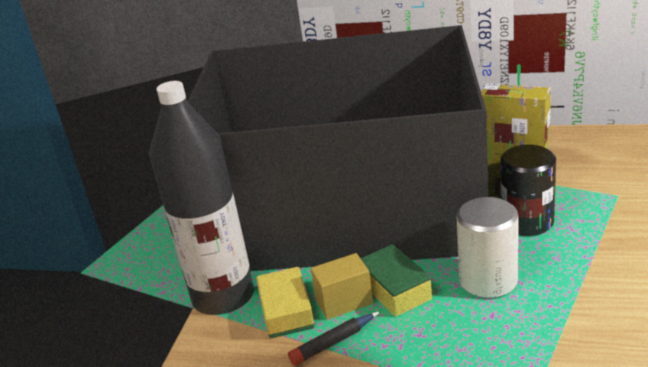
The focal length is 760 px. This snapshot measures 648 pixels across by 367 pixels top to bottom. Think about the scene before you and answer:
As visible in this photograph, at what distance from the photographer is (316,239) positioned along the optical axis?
3.408 ft

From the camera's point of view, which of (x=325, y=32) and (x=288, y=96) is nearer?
(x=288, y=96)

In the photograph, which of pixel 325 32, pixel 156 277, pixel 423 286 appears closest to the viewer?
pixel 423 286

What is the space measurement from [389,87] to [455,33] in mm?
137

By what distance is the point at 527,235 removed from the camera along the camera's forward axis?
1060 mm

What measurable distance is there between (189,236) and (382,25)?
741 millimetres

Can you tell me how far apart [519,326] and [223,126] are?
0.58 metres

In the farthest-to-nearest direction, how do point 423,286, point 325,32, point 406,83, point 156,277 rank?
point 325,32
point 406,83
point 156,277
point 423,286

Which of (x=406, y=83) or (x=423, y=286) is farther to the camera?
(x=406, y=83)

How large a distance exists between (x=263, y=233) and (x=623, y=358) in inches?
18.77

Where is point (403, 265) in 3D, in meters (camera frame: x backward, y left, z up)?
(-0.979, -0.102, -0.106)

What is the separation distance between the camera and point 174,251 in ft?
3.74

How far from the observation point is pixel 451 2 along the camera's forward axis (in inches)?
57.17

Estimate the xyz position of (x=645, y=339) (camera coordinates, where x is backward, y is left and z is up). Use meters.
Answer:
(-0.869, -0.369, -0.178)

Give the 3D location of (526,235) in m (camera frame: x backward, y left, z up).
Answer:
(-1.056, -0.283, -0.072)

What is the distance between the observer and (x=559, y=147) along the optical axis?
1253 mm

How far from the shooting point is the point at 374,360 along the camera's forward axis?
89.5 cm

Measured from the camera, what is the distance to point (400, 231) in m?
1.02

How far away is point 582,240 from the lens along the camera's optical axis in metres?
1.04

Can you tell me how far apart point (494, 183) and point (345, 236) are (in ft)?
0.85

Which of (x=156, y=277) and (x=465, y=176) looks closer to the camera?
(x=465, y=176)

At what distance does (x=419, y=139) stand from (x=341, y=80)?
0.32 metres

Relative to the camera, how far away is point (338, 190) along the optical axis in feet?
3.27
